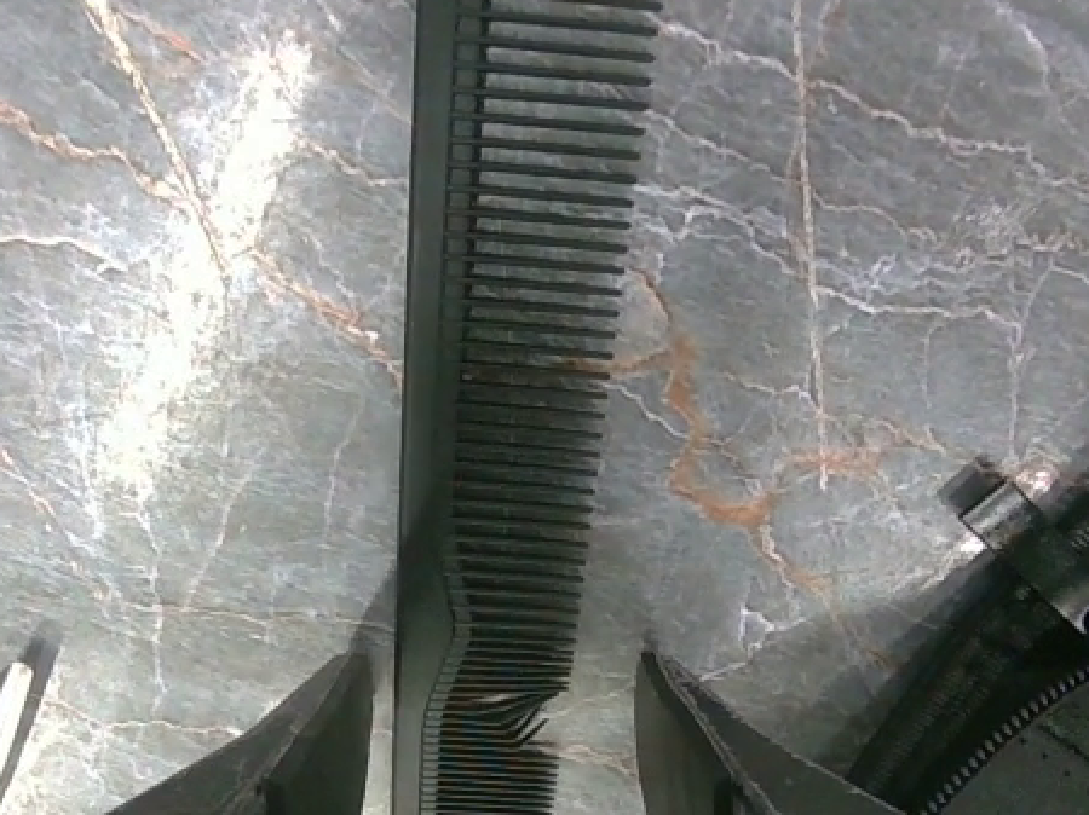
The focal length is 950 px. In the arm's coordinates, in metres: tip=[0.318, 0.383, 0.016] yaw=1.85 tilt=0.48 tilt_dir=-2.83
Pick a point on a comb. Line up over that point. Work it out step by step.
Comb: pixel (533, 54)
Where the gripper would land: (503, 672)
Gap right in the picture ≈ 0.004 m
Gap up in the picture ≈ 0.087 m
Picture right, in the arm's axes = (cos(yaw), sin(yaw)) = (cos(1.85), sin(1.85)) = (-0.276, 0.961)
Picture up, in the arm's axes = (-sin(yaw), cos(yaw)) = (-0.961, -0.276)
Move = gap right × picture right + gap up × picture up = 0.004 × (-0.276, 0.961) + 0.087 × (-0.961, -0.276) = (-0.085, -0.020) m
Goal = tip + move = (0.318, 0.383) + (-0.085, -0.020) = (0.233, 0.363) m
Distance to move = √((-0.085)² + (-0.020)²) = 0.087 m
Lined up to begin with (within 0.02 m)? 0.087 ≥ 0.02, so no
